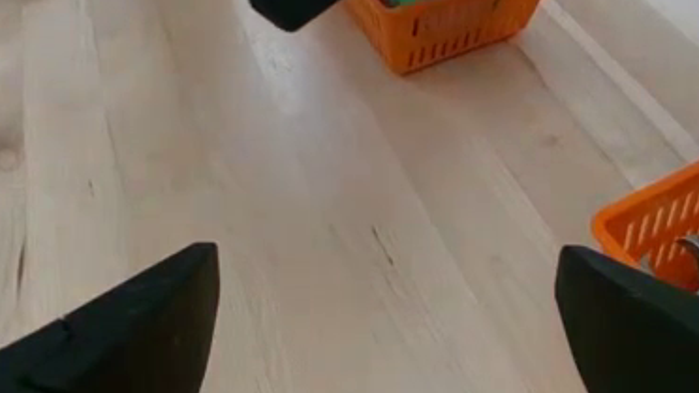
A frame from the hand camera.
Which one's further back, the surface at <395, 371> or the surface at <481, 104>? Answer in a sentence. The surface at <481, 104> is the farther one.
How far from the surface at <466, 44> is the surface at <395, 371> (millimeters)? Roughly is fine. Tell me briefly. Somewhere around 190 mm.
I want to know how far the surface at <186, 187> is from the camera. Give it in millimeters. Roughly is fine. Tell me briefly. Roughly 310 mm from the viewpoint.
depth from camera for the surface at <679, 136>
Give it in millimeters. Roughly is fine. Tell me briefly. 307 mm or so.
Camera-to-surface at <466, 44> range (millimeters)? Roughly is fine. Tell me briefly. Estimated at 344 mm.
Camera-to-surface at <440, 59> range (millimeters)? Roughly is fine. Answer in a sentence. The surface at <440, 59> sits about 345 mm away.
